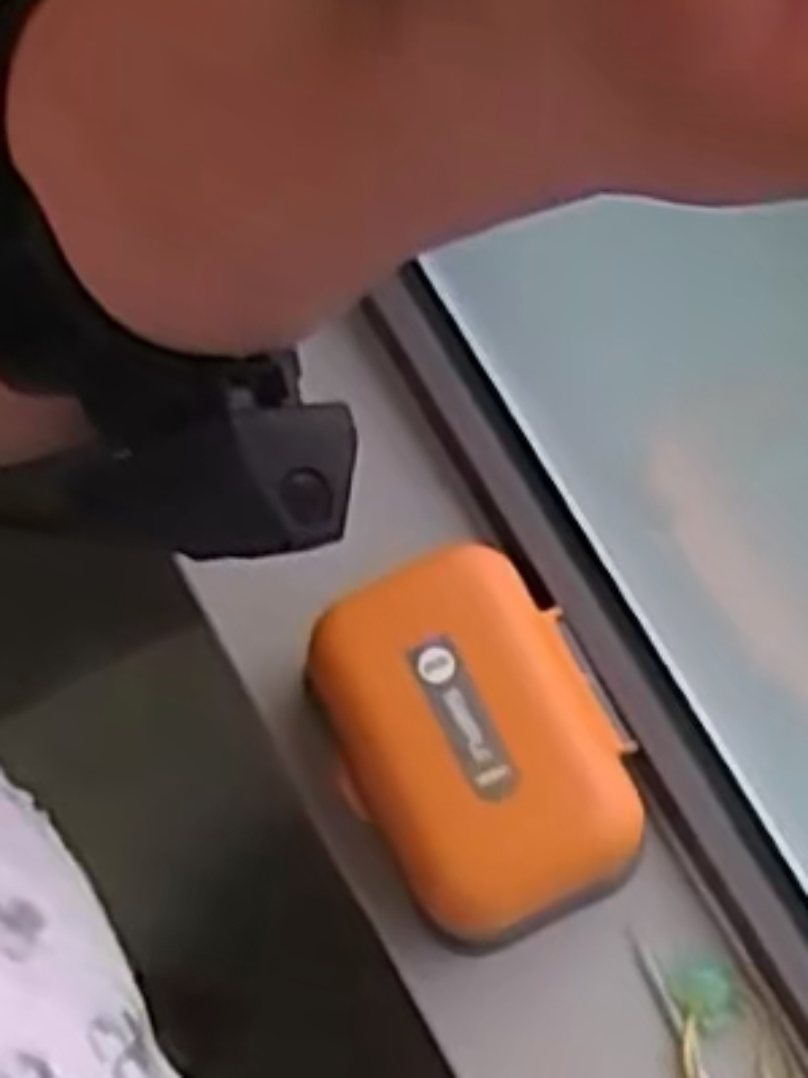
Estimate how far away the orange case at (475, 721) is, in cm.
54.3
